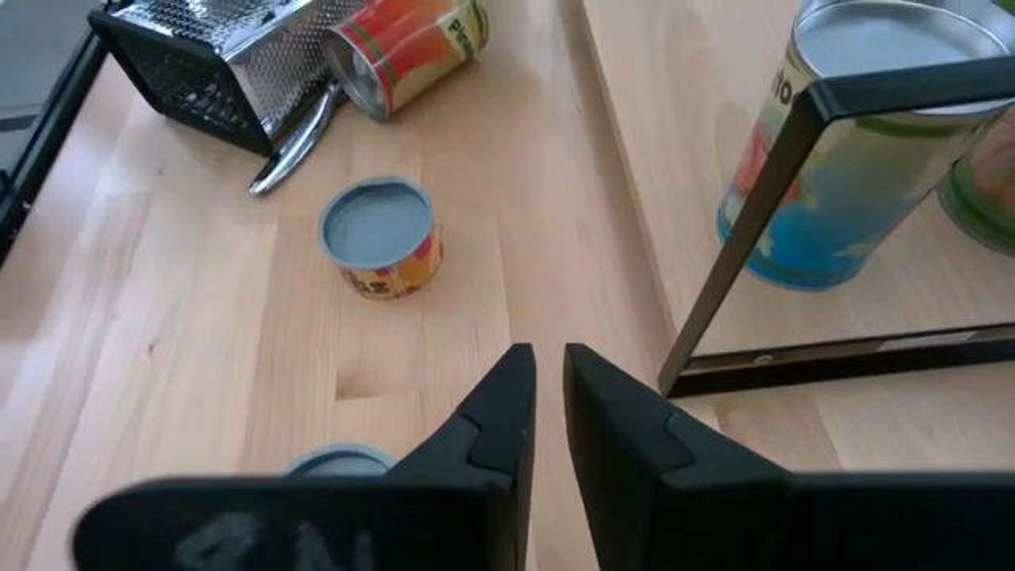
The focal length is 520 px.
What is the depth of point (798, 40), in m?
0.17
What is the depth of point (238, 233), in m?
0.33
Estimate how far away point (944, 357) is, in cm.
23.8
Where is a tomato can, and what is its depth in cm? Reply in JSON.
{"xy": [378, 235], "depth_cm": 28.9}
